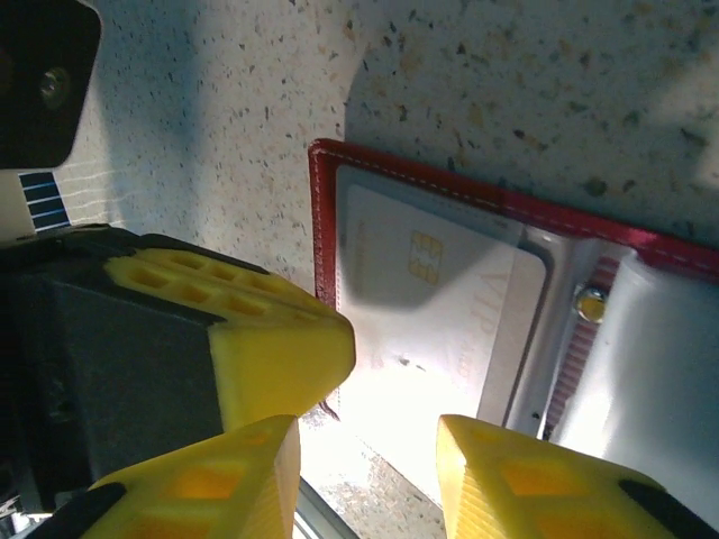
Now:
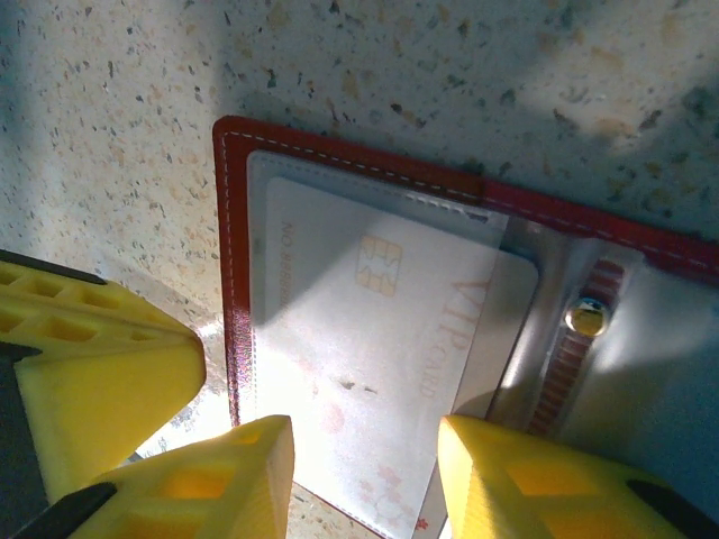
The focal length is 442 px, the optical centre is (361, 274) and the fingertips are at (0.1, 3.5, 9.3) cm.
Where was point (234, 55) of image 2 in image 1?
[370, 95]
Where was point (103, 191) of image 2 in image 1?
[255, 213]
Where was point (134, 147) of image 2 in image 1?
[282, 176]
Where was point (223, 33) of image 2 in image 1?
[361, 77]
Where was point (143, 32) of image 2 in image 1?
[294, 81]
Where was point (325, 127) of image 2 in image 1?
[451, 153]
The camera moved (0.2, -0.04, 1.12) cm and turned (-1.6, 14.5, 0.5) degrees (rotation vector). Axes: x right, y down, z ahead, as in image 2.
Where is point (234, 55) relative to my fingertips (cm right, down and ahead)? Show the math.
In image 1: (370, 95)
Lens distortion: small
With the camera's turn undone = (370, 95) rotated by (1.6, -14.5, -0.5) degrees = (254, 76)
Shift in y = 76 − 55 = 21 px
Pixels from centre = 76 − 274 = -198 px
Depth = (focal length × move down − pixels from centre × move ahead) / shift = (442 × (-0.04) − (-198) × 1.12) / 21 = (-17.68 − (-221.76)) / 21 = 204.08 / 21 = 9.7 cm
Right of the camera = (x − centre x) × depth / focal length = (234 − 361) × 9.7 / 442 = -2.8 cm
Down from the camera = (y − centre y) × depth / focal length = (55 − 274) × 9.7 / 442 = -4.8 cm
From the fingertips = (right, down, depth) − fingertips = (-2.8, -4.8, 9.7) − (0.1, 3.5, 9.3) = (-2.9, -8.3, 0.4) cm
If I closed now, would that point be between the fingertips? no
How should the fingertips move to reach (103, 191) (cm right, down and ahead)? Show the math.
In image 1: (255, 213)
Lens distortion: small, but there's too little parallax to triangulate reliably
Depth ≈ 14.4 cm
Right of the camera = (x − centre x) × depth / focal length = (103 − 361) × 14.4 / 442 = -8.4 cm
Down from the camera = (y − centre y) × depth / focal length = (191 − 274) × 14.4 / 442 = -2.7 cm
From the fingertips = (right, down, depth) − fingertips = (-8.4, -2.7, 14.4) − (0.1, 3.5, 9.3) = (-8.5, -6.2, 5.1) cm
If I closed now, would that point be between the fingertips? no
